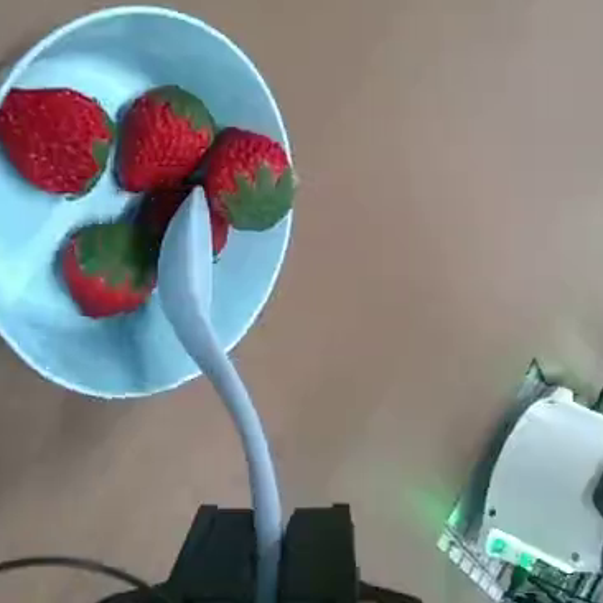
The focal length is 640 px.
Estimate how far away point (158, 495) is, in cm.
29.9
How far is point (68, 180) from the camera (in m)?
0.194
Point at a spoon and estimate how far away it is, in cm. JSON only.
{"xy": [186, 238], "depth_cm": 20.2}
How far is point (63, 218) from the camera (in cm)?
21.7
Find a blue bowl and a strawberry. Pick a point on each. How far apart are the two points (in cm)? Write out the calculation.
Blue bowl: at (7, 229), depth ≈ 20.3 cm
Strawberry: at (55, 132), depth ≈ 18.6 cm
Offset across the image ≈ 3.4 cm
Depth offset = 20.3 - 18.6 = 1.7 cm
Distance = √(offset across the image² + depth offset²) = √(3.4² + 1.7²) = 3.8 cm
